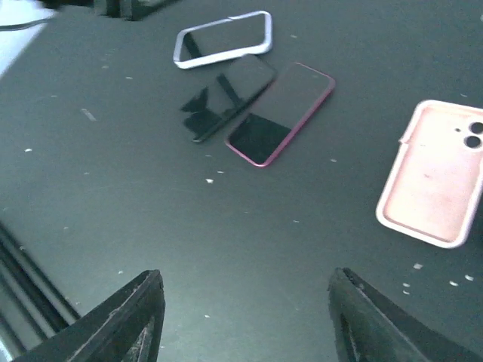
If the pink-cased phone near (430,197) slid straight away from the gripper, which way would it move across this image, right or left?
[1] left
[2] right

2

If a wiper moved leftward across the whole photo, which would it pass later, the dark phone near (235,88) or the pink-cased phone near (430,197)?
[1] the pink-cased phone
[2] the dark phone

2

